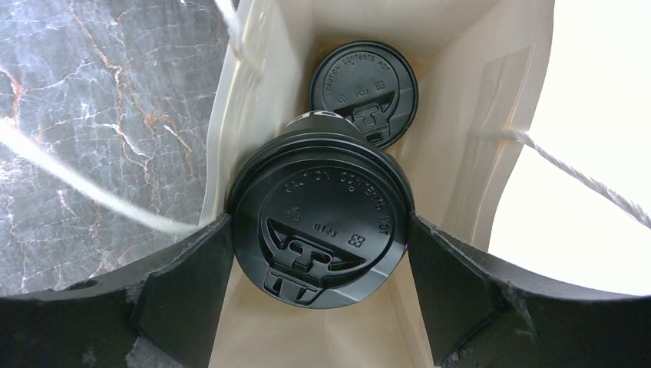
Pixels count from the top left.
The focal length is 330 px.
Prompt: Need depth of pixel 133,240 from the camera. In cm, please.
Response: 31.3 cm

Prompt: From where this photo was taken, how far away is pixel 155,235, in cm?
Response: 32.3 cm

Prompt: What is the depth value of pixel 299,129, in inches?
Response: 6.1 in

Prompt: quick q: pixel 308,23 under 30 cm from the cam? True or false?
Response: true

